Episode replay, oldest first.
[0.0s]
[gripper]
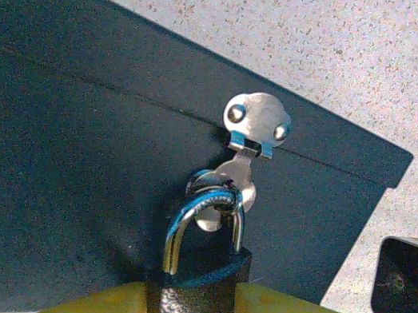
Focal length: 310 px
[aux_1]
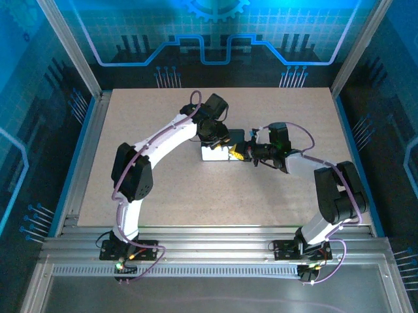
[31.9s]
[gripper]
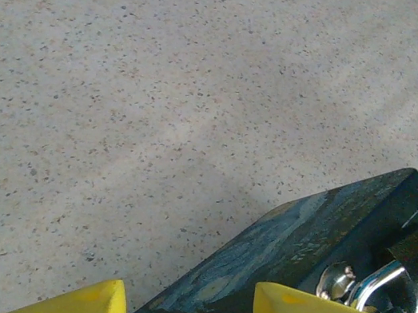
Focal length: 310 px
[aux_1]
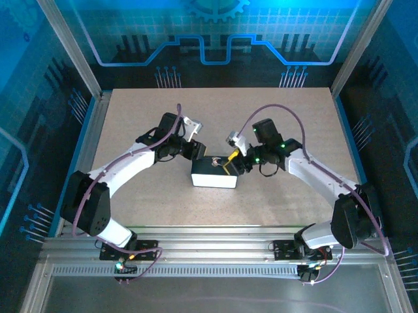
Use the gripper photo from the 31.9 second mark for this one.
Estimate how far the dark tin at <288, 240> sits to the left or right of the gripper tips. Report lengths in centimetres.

5 cm to the right, approximately.

